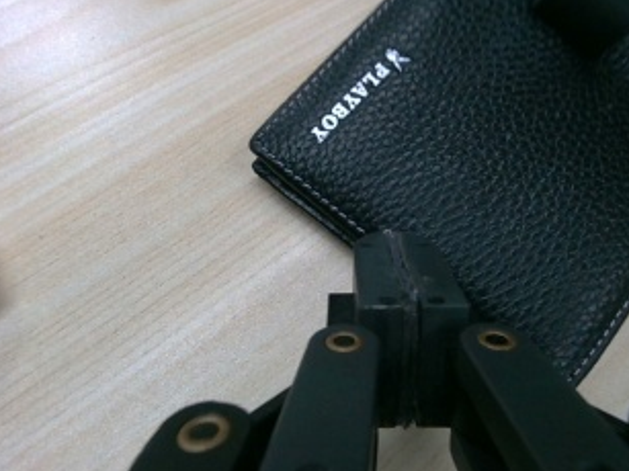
Q1. Depth check: which is nearer the camera, the spot at pixel (3, 228) or the spot at pixel (380, 324)?
A1. The spot at pixel (380, 324).

Q2. What's the distance from my viewpoint to the spot at pixel (121, 121)? Roughly is fine.
A2. Approximately 14 centimeters.

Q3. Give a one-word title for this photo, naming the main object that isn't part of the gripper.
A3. Wallet

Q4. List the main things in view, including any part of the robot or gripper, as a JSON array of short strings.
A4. ["black wallet", "black gripper", "light wood-grain surface"]

Q5. How much distance separates the camera from the spot at pixel (580, 367)? Roughly is fine.
A5. Approximately 10 centimeters.

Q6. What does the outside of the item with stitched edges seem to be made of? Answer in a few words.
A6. Black pebbled leather or imitation leather

Q7. Range to the wallet @ (537, 146)? Roughly is fine.
A7. Approximately 12 centimeters.

